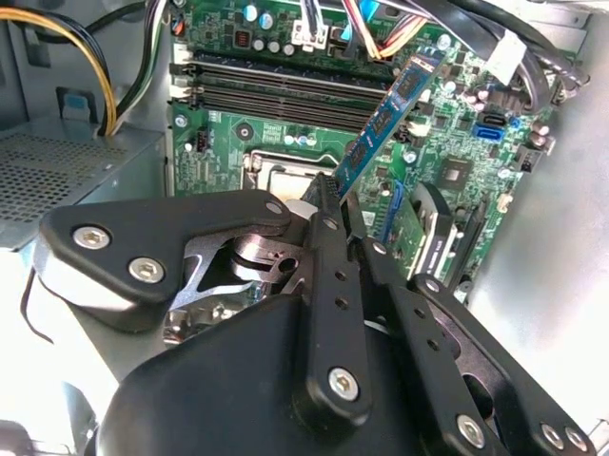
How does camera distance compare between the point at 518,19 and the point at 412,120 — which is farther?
the point at 412,120

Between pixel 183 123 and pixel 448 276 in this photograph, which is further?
pixel 448 276

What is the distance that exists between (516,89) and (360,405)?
209mm

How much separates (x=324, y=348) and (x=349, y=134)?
0.202m

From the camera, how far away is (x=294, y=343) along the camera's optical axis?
79 millimetres

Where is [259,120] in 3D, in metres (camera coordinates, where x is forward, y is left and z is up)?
(0.252, 0.029, 0.070)

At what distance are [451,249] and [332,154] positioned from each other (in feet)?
0.379

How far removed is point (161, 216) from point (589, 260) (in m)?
0.217

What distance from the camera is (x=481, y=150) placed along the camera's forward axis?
253 millimetres

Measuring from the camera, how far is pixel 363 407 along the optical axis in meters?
0.063

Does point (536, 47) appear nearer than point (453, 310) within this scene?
No

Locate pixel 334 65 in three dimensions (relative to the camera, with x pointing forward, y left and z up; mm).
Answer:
(229, -19, 98)

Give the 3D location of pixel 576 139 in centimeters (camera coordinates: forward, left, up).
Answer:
(21.9, -16.0, 5.0)

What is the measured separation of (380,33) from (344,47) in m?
0.025

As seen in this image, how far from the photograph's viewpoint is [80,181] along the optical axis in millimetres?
191

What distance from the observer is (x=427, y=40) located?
0.727 feet

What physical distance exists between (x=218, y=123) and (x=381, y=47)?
0.117 metres

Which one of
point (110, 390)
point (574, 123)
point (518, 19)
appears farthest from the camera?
point (574, 123)

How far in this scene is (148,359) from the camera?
64mm

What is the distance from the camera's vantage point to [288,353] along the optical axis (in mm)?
76

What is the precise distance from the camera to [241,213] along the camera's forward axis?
0.107 meters

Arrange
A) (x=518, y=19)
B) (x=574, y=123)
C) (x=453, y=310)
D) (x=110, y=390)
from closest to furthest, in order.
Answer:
(x=110, y=390) → (x=453, y=310) → (x=518, y=19) → (x=574, y=123)

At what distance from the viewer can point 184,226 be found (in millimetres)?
90
